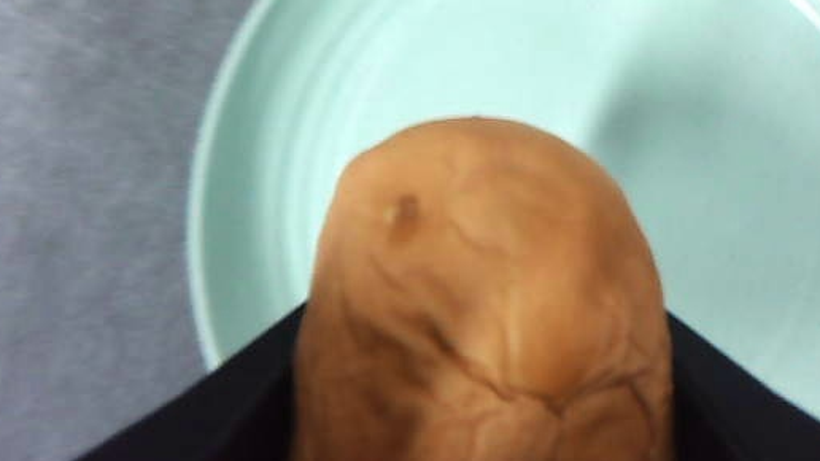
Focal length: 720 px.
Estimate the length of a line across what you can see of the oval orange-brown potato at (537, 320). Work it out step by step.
Actual span ≈ 4.5 cm
Endpoints: (304, 320), (665, 320)
Span in pixels = 665 - 304 = 361 px
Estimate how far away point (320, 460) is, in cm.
7.9
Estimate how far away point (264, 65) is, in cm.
19.6
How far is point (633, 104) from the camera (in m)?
0.186
